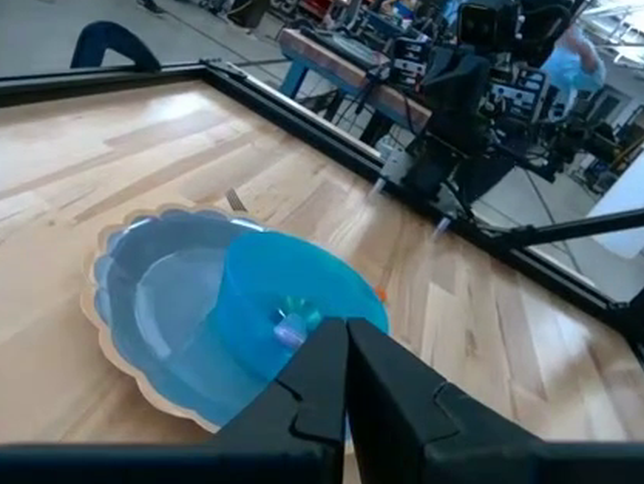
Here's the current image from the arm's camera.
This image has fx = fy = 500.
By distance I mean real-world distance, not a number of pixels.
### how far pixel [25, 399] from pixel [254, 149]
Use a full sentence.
Pixel [25, 399] and pixel [254, 149] are 445 millimetres apart.

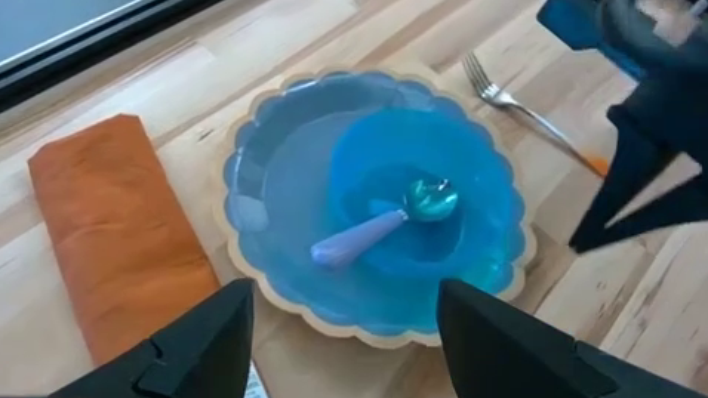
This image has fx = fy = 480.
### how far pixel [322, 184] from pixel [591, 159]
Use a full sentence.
Pixel [322, 184] and pixel [591, 159] are 234 millimetres apart.

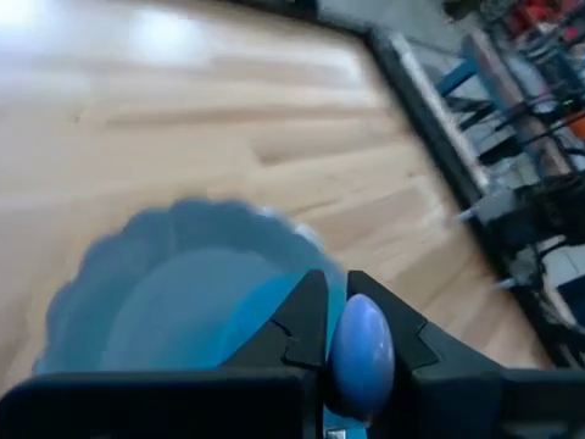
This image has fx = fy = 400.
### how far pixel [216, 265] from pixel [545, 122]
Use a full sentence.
Pixel [216, 265] and pixel [545, 122] are 1586 millimetres apart.

